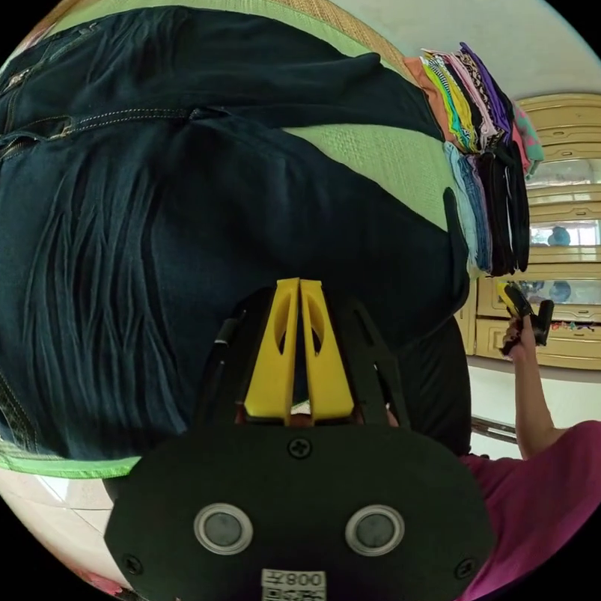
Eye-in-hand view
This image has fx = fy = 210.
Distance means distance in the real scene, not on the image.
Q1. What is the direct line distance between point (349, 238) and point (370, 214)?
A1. 95 mm

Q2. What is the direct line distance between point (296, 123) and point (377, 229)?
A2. 296 mm

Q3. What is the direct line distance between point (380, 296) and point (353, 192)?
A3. 239 mm

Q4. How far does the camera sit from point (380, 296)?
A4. 459 mm

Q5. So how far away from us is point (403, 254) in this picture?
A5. 498 mm

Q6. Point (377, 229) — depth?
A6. 451 mm

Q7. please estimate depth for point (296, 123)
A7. 346 mm

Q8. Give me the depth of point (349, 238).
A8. 410 mm

